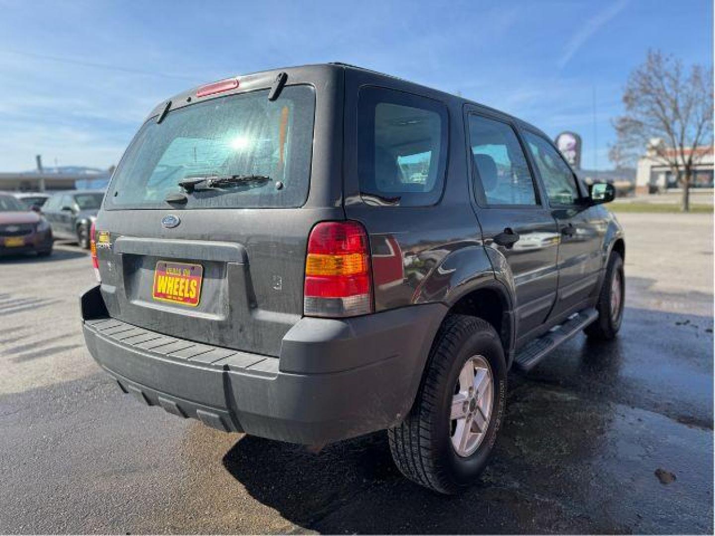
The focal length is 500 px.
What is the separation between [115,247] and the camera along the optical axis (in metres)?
2.67

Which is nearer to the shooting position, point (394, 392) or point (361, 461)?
point (394, 392)

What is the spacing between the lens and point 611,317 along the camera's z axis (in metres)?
4.92

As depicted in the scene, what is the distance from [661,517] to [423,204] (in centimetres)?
180

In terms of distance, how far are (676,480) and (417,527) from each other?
145 centimetres

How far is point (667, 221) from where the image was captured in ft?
71.6

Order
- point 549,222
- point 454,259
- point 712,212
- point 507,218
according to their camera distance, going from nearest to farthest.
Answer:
1. point 454,259
2. point 507,218
3. point 549,222
4. point 712,212

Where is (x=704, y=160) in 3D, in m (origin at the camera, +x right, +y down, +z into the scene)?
(36.84, -11.46, 53.06)

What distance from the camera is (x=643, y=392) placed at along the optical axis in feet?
12.2

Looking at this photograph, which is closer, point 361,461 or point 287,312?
point 287,312

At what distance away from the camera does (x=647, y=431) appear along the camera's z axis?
3.12 metres

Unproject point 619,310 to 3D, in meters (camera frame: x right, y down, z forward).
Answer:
(2.74, 0.44, 5.21)

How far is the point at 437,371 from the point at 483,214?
3.05 ft

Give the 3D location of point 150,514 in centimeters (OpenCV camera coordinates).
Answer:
(-95, 113, 230)

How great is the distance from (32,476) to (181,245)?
4.94 ft

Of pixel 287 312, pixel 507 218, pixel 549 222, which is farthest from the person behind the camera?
pixel 549 222

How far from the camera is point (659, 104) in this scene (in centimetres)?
2902

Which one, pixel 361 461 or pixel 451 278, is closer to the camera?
pixel 451 278

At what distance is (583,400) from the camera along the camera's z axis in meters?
3.58

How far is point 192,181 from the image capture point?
231cm

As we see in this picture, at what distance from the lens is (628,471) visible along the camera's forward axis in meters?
2.67

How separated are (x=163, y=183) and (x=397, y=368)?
154 cm

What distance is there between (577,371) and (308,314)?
3.08m
